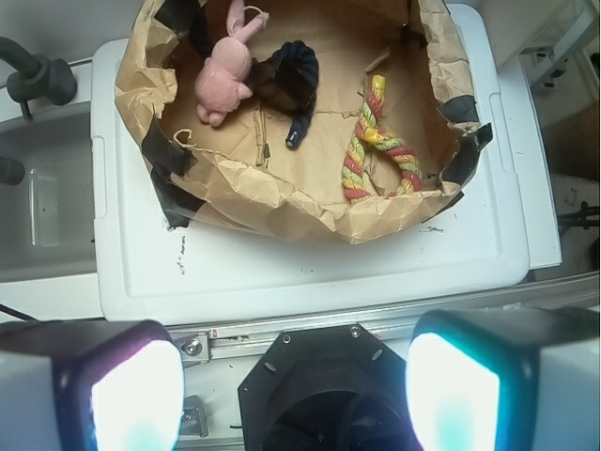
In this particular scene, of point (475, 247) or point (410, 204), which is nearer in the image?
point (410, 204)

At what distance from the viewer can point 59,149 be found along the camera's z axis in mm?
325

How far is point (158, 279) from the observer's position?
29.6cm

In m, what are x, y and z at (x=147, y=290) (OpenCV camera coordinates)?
(-0.133, 0.059, 0.296)

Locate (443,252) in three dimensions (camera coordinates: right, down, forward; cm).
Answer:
(15.1, 2.1, 29.2)

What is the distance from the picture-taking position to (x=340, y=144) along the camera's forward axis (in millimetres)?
301

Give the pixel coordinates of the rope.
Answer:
(377, 146)

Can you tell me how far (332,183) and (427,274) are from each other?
0.125 m

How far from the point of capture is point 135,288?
296 mm

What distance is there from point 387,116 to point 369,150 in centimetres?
4.0

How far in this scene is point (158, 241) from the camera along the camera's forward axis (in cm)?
29.9

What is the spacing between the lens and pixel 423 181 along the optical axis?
0.274 meters

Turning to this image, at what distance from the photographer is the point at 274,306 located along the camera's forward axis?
0.291 m

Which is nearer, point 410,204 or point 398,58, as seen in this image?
point 410,204

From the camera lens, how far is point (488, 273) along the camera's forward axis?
289 mm

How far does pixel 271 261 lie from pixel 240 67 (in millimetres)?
175

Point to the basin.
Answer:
(52, 209)

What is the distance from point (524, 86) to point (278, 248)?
30.8 centimetres

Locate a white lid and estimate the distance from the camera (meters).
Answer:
[281, 272], 0.294 meters
